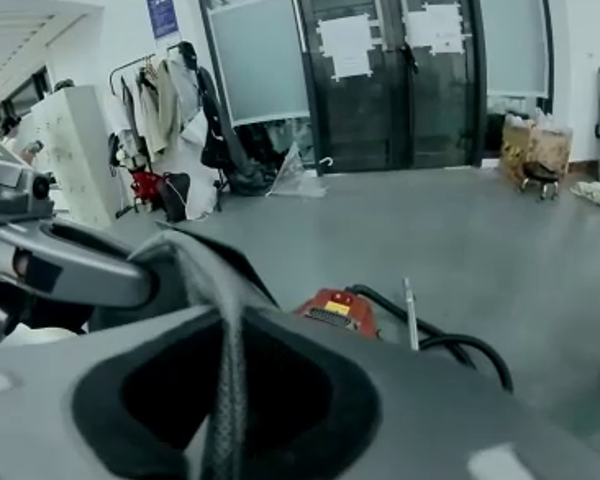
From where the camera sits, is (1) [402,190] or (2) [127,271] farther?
(1) [402,190]

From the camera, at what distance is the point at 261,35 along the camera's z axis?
1.85 meters

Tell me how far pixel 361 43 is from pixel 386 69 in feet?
1.09

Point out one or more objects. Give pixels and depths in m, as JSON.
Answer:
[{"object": "vacuum cleaner", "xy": [340, 308], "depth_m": 0.702}]

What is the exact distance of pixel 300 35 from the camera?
1804 millimetres

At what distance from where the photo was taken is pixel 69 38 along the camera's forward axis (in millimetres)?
1472

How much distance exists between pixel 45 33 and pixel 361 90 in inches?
158.41

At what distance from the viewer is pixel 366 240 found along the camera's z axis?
1644 millimetres

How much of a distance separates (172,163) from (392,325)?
6.855 ft

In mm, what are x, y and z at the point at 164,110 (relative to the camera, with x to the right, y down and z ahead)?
(-1065, -1032, 1600)

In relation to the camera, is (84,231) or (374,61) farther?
(374,61)

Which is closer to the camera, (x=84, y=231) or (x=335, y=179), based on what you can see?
(x=84, y=231)

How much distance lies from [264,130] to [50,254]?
113.94 inches

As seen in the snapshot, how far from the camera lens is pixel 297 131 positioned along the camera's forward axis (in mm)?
2520

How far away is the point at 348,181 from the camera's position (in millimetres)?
2431

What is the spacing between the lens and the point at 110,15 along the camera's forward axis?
4.527ft

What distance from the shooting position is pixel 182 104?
167.5cm

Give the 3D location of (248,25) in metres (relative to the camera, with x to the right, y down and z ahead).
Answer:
(-0.390, -2.045, 1.786)
